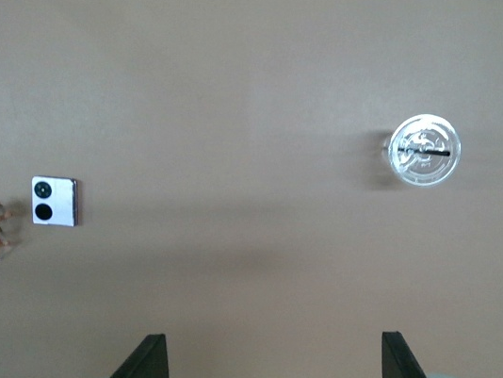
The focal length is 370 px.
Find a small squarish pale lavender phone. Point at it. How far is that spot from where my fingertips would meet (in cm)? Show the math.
Where the fingertips would meet: at (275, 338), depth ≈ 16.4 cm
Small squarish pale lavender phone: at (55, 194), depth ≈ 64.9 cm
Ahead = object depth - fingertip depth = 64.9 - 16.4 = 48.5 cm
Right of the fingertips ≈ -42.7 cm
Down from the fingertips ≈ -8.0 cm
Total distance = sqrt(ahead^2 + right^2 + down^2) = sqrt(48.5^2 + (-42.7)^2 + (-8.0)^2) = 65.1 cm
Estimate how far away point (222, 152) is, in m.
0.643
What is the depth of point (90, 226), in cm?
67.4
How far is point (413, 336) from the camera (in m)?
0.682
